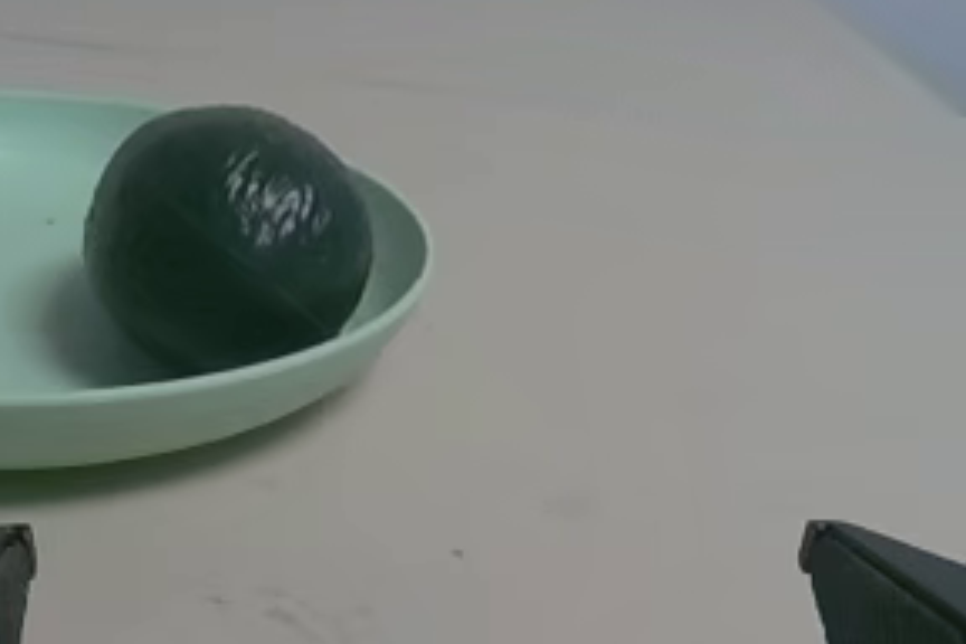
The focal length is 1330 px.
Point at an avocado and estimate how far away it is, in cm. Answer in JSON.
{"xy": [229, 239], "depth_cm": 24.8}
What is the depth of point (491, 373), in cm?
29.8
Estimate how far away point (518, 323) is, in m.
0.324
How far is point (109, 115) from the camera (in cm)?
36.3
